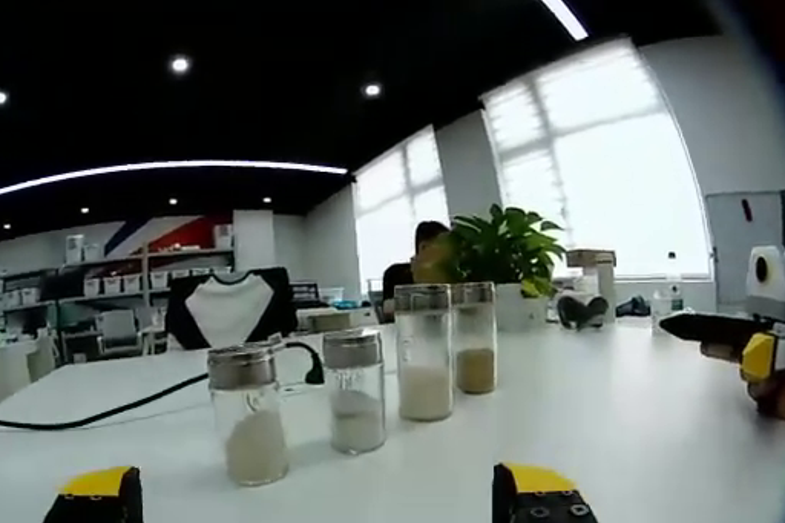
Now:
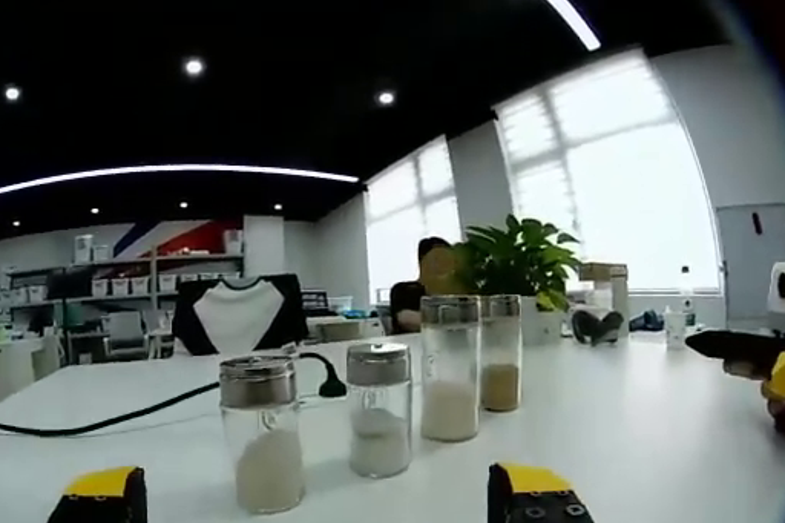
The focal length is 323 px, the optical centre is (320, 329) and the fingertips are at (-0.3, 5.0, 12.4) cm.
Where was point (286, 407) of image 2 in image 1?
[268, 388]
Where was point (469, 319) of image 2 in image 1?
[440, 306]
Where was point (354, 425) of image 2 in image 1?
[333, 407]
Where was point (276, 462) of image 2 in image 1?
[262, 444]
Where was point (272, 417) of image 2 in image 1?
[255, 399]
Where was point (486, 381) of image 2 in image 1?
[461, 364]
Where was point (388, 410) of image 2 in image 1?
[364, 391]
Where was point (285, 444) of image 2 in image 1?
[270, 425]
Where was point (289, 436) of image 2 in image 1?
[272, 417]
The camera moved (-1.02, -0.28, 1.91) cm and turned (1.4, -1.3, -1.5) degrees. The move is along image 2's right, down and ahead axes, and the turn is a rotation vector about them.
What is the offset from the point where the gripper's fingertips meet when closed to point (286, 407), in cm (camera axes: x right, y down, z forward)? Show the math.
In image 1: (268, 388)
Lens distortion: too large to triangulate
Depth ≈ 16.7 cm
Right of the camera = (x − centre x) × depth ÷ focal length = (286 − 320) × 16.7 ÷ 323 = -1.8 cm
Down from the camera = (y − centre y) × depth ÷ focal length = (407 − 329) × 16.7 ÷ 323 = 4.0 cm
From the fingertips = (right, down, depth) − fingertips = (-1.8, 4.0, 16.7) − (-0.3, 5.0, 12.4) = (-1.5, -1.0, 4.3) cm
Between the fingers? no
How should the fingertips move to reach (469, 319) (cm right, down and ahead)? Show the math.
In image 1: (440, 306)
Lens distortion: too large to triangulate
Depth ≈ 23.6 cm
Right of the camera ≈ 11.8 cm
Down from the camera ≈ -0.8 cm
From the fingertips = (right, down, depth) − fingertips = (11.8, -0.8, 23.6) − (-0.3, 5.0, 12.4) = (12.1, -5.8, 11.2) cm
Between the fingers? no
